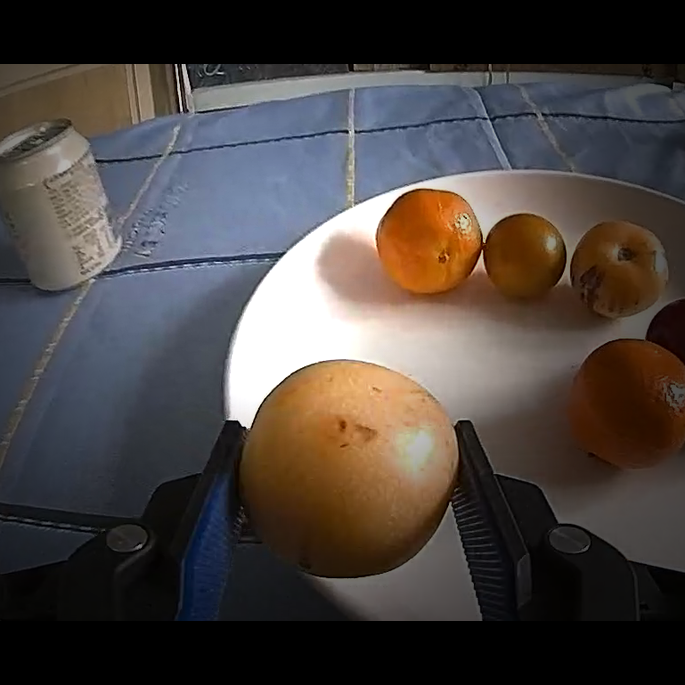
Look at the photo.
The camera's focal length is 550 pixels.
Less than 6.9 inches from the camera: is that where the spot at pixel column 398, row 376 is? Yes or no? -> Yes
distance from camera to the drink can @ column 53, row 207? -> Approximately 10.3 inches.
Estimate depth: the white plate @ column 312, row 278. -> Looks like 9.6 inches.
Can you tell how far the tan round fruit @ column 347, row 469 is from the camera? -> 3.7 inches from the camera.
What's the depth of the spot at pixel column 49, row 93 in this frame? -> Looks like 40.4 inches.
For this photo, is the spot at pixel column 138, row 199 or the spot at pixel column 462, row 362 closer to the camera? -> Looks like the spot at pixel column 462, row 362.
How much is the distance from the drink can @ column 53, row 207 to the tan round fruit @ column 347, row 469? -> Looks like 9.8 inches.
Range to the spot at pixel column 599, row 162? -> About 13.9 inches.
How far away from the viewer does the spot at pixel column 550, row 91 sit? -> 17.3 inches from the camera.
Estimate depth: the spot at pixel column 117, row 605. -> Close to 2.6 inches.
